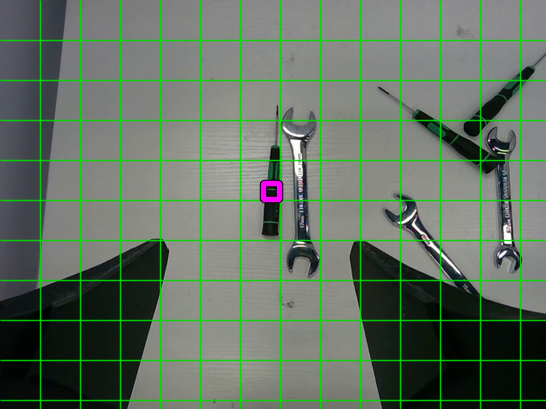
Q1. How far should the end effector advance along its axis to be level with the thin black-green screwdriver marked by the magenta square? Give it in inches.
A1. 6.0 inches

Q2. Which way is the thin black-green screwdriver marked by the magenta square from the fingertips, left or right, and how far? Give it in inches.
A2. 0.3 inches to the right

